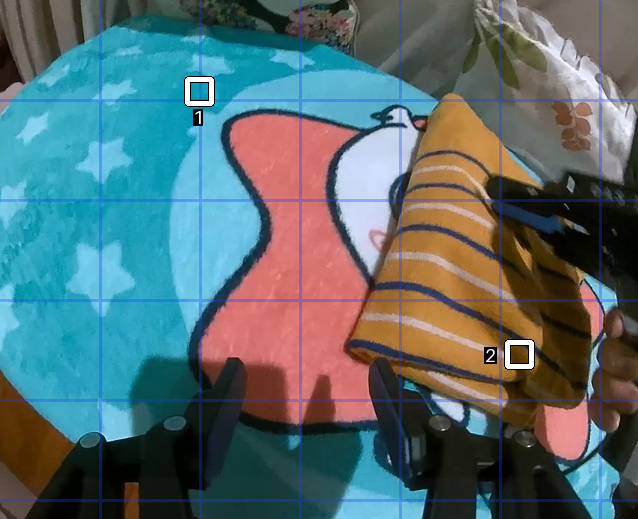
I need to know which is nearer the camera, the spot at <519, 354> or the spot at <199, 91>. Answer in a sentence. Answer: Weighing the spot at <519, 354> against the spot at <199, 91> for camera distance, the nearer is the spot at <519, 354>.
